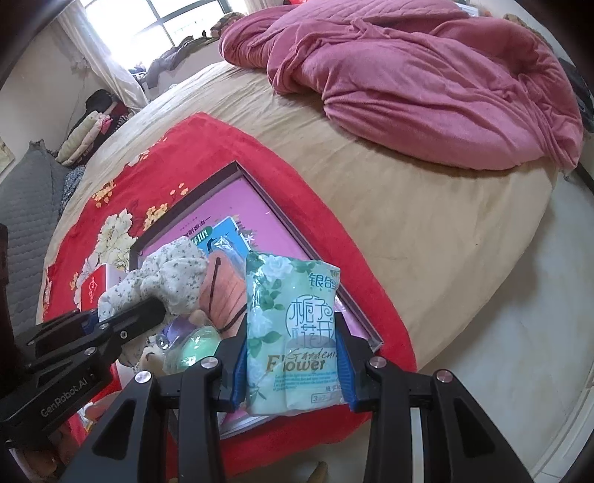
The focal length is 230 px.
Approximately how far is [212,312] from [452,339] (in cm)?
25.3

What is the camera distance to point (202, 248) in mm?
285

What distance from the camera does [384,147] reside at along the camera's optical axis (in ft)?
0.94

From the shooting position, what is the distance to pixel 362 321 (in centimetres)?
17.8

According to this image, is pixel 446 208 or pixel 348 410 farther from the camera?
pixel 446 208

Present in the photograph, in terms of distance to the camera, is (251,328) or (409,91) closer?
(251,328)

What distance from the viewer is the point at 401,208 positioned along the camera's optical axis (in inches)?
9.41

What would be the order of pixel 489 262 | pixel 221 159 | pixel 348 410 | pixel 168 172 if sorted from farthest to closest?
1. pixel 168 172
2. pixel 221 159
3. pixel 489 262
4. pixel 348 410

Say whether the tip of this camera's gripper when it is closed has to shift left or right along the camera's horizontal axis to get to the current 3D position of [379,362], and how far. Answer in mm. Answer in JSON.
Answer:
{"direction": "right", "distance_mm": 31}

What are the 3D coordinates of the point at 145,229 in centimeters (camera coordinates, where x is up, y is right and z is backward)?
(5.8, -28.3, -36.4)

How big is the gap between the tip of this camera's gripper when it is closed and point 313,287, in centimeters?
3.4

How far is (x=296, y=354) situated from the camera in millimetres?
91

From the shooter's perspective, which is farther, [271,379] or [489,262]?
[489,262]

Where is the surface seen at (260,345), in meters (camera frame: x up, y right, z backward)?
(-0.035, -0.014, -0.089)

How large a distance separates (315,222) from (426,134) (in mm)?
187

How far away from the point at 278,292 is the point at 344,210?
0.18 metres

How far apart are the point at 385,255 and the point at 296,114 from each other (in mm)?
349

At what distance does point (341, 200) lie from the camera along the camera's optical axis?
263 mm

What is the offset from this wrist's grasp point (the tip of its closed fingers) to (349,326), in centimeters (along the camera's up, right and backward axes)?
(-2.3, 4.8, -6.5)

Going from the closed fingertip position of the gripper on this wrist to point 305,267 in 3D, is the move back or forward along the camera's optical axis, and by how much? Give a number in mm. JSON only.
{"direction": "back", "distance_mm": 20}

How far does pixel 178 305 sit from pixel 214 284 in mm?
62

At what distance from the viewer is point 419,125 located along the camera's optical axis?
21.8 centimetres

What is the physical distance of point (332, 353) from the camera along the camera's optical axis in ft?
0.32

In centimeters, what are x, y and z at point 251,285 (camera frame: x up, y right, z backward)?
(-1.1, -1.9, -9.9)

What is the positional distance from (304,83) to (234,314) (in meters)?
0.46

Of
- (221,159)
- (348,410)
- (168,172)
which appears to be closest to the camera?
(348,410)

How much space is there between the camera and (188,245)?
16.8cm
